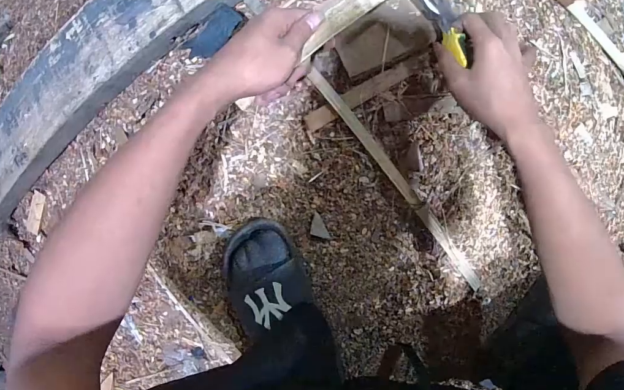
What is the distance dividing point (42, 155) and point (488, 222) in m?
0.643

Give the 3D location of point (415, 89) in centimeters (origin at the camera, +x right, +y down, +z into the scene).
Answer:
(12.1, -12.6, 42.6)

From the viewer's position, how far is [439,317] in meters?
0.487

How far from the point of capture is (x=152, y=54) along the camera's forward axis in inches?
16.75

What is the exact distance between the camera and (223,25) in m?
0.413

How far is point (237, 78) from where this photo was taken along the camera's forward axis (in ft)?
0.996

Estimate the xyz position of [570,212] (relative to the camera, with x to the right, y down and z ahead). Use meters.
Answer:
(0.225, 0.015, 0.275)

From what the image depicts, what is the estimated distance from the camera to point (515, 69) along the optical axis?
12.21 inches

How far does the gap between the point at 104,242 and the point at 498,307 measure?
514 mm

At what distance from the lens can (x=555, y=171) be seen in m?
0.288

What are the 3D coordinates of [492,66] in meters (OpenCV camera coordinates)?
(0.168, -0.124, 0.315)

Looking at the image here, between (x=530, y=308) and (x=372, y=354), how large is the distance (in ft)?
0.821

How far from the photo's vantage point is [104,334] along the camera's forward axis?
233mm

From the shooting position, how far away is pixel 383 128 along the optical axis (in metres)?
0.443

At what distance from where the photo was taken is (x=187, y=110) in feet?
0.920
